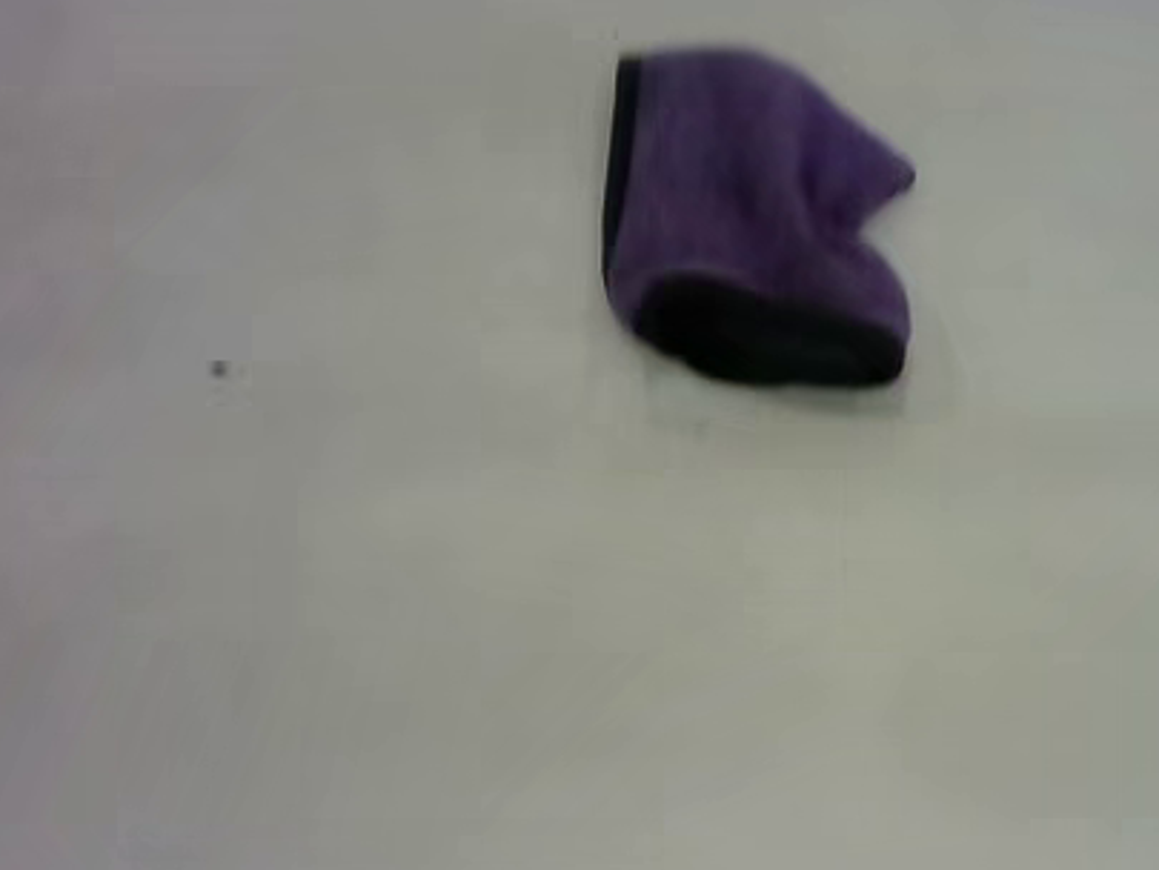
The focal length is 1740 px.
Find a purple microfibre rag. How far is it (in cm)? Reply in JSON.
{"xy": [742, 181], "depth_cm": 56.8}
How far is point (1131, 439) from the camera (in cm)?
54.4
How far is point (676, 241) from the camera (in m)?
0.559
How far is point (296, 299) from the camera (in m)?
0.558
